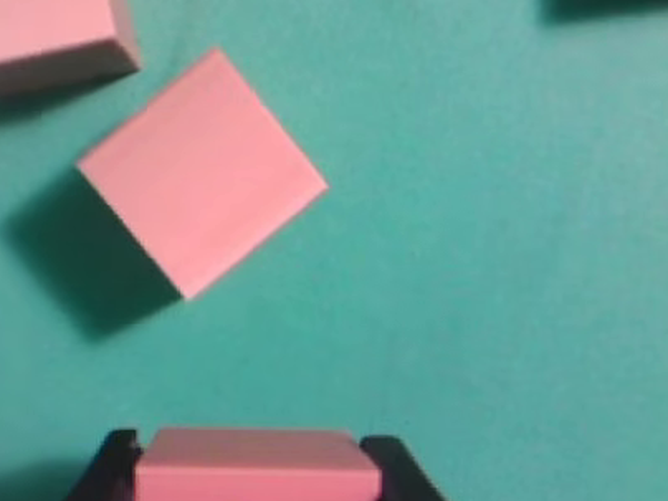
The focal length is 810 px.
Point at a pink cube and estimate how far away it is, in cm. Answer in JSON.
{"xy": [204, 176], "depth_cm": 13.4}
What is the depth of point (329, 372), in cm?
16.5
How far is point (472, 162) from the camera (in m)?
0.163
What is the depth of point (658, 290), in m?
0.164
